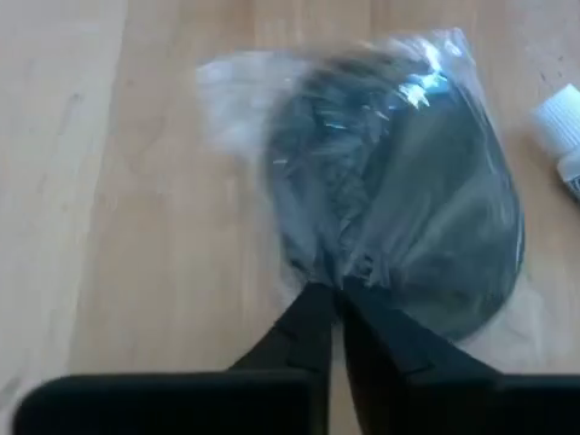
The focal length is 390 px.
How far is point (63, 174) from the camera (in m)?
0.121
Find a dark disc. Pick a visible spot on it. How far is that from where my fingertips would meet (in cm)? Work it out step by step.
Where the fingertips would meet: at (331, 290), depth ≈ 11.0 cm
Dark disc: at (322, 272), depth ≈ 11.0 cm
Forward = object depth - fingertip depth = 11.0 - 11.0 = 0.0 cm
Right of the fingertips ≈ -0.3 cm
Down from the fingertips ≈ -0.5 cm
Distance = √(forward² + right² + down²) = √(0.0² + (-0.3)² + (-0.5)²) = 0.6 cm
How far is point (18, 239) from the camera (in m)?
0.114
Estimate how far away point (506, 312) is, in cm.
12.1
